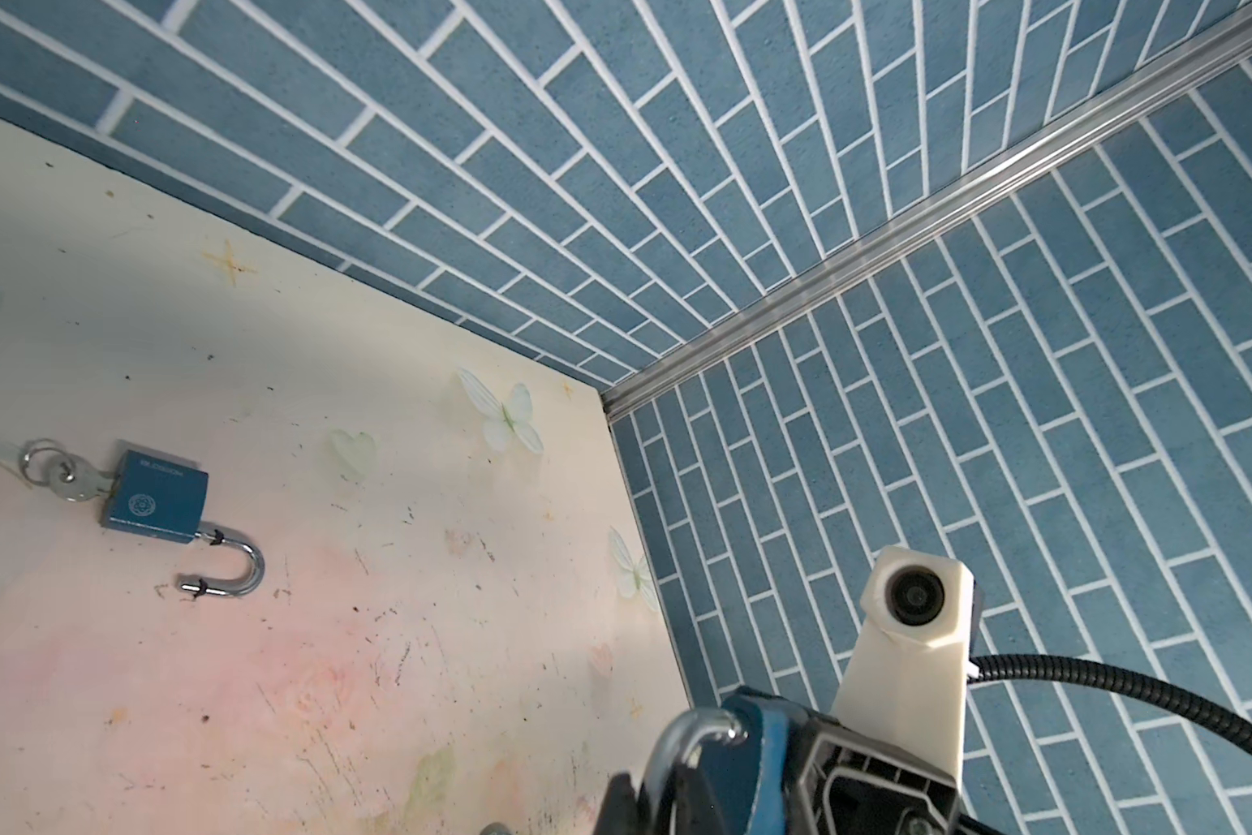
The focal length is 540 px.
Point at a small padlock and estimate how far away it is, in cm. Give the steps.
Position in the image: (157, 493)
Opposite edges: (146, 535), (167, 460)
Size in pixels = √((167 − 146)² + (535 − 460)²) = 78 px
Real size ≈ 3.7 cm
Distance from the camera = focal length × real size / size in pixels = 540 × 3.7 / 78 = 25.6 cm
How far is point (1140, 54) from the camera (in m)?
0.528
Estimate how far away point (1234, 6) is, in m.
0.511
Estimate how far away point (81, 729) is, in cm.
23.0
